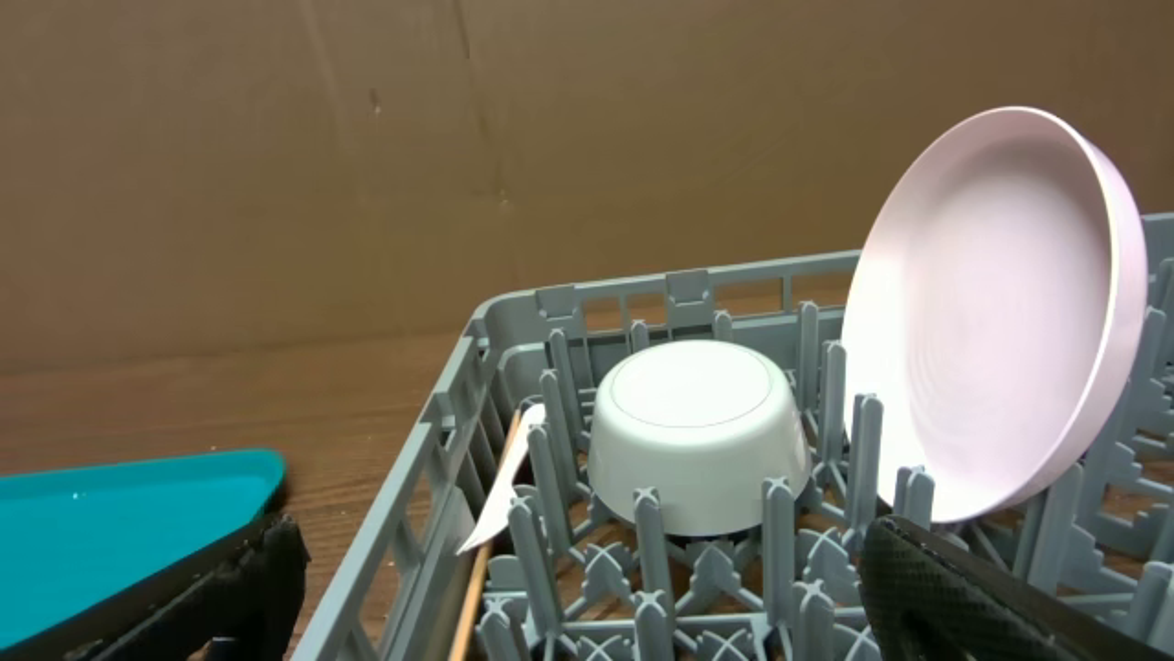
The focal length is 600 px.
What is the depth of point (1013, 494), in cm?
20.8
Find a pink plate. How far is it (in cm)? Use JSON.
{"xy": [993, 314], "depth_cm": 26.4}
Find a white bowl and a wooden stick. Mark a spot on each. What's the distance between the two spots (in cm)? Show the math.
White bowl: at (694, 419), depth ≈ 27.5 cm
Wooden stick: at (474, 590), depth ≈ 29.1 cm
Offset across the image ≈ 13.6 cm
Depth offset = 29.1 - 27.5 = 1.6 cm
Straight-line distance = √(offset across the image² + depth offset²) = √(13.6² + 1.6²) = 13.7 cm
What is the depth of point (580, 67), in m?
0.53
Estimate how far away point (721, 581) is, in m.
0.28
